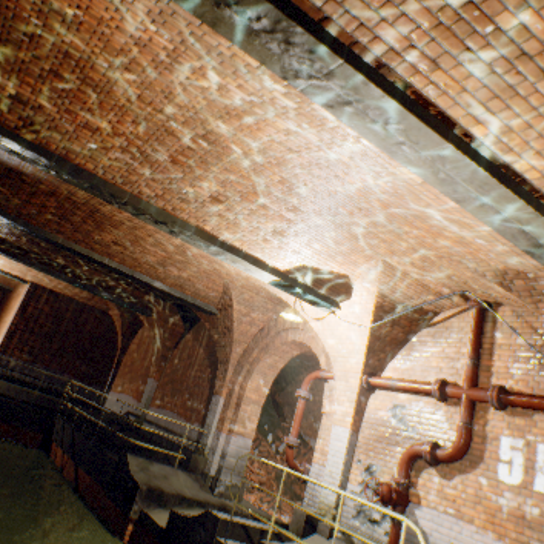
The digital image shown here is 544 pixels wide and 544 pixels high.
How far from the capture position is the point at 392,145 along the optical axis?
14.6 ft

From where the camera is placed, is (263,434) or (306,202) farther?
(263,434)

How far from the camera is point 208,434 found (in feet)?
45.4

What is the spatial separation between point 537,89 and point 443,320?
618 centimetres

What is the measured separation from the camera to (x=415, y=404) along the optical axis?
9299mm

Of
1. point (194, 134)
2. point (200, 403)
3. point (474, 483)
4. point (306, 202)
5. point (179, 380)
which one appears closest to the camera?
point (194, 134)

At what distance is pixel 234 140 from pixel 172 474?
9569 mm

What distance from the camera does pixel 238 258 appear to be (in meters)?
8.86

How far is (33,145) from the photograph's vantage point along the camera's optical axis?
6882mm

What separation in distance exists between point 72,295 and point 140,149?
16088 millimetres

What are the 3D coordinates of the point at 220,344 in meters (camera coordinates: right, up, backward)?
(-1.56, -2.05, -14.62)

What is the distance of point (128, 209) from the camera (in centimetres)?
806

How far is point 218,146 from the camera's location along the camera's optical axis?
6.25 m

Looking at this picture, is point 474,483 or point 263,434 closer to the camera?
point 474,483

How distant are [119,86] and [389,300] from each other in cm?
607

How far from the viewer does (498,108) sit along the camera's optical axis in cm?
403

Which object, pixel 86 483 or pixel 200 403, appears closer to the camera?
pixel 86 483

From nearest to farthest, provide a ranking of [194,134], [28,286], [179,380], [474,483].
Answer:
[194,134] → [474,483] → [179,380] → [28,286]

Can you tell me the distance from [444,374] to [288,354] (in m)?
5.31

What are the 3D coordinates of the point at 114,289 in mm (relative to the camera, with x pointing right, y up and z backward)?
(-5536, -558, -16931)

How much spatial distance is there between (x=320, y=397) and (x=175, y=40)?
15.9m

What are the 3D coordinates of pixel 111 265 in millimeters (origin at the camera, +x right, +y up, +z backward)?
(-4170, 216, -12434)

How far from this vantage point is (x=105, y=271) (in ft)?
51.0
